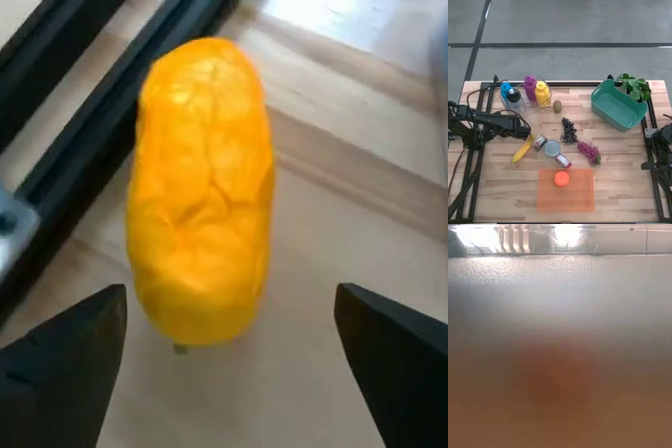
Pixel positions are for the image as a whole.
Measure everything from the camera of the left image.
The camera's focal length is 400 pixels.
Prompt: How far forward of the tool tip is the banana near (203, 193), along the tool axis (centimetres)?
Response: Roughly 1.6 cm.

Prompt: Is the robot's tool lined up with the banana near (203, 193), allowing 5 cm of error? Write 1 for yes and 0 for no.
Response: 1

